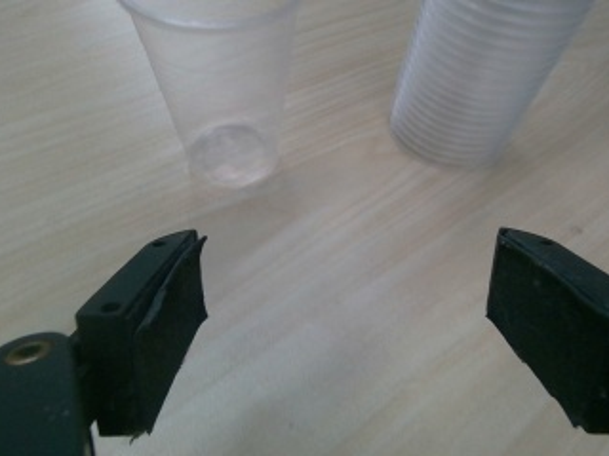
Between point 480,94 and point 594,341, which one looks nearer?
point 594,341

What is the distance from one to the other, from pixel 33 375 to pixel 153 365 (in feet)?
0.064

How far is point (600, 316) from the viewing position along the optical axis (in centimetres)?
6.6

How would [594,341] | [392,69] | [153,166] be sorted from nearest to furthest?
[594,341]
[153,166]
[392,69]

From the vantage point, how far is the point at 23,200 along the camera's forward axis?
0.663ft

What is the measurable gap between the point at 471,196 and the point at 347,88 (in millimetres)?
106

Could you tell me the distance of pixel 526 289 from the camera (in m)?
0.086

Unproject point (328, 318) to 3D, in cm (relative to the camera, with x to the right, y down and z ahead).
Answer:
(1.0, 3.9, 17.8)

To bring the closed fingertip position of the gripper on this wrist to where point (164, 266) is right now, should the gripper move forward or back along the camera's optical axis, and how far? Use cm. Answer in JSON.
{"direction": "back", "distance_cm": 3.2}

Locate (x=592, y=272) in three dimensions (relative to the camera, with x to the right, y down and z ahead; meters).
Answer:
(0.053, 0.008, 0.076)

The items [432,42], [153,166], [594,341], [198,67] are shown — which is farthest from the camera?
[153,166]

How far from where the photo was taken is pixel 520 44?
0.170 m

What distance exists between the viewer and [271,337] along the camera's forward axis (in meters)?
0.172

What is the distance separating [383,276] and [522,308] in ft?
0.343

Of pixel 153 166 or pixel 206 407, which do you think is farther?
pixel 153 166

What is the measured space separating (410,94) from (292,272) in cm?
11.2

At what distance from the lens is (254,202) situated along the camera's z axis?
21.1 cm

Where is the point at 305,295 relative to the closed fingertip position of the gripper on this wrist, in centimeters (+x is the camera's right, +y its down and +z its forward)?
(-1.0, 2.2, 7.0)

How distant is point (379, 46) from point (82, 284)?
24.5 centimetres

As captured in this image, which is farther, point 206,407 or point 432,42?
point 432,42

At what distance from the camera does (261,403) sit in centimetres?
15.8

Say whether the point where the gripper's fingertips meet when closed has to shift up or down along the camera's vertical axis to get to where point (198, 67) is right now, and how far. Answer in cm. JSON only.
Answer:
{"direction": "up", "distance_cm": 6.7}

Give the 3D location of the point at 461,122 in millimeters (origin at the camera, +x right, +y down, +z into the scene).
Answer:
(79, -53, 206)

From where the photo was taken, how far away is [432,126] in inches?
8.44

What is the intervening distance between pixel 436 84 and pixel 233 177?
0.111 metres

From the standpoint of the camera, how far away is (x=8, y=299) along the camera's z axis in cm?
17.4

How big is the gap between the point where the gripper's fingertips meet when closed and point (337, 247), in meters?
0.085
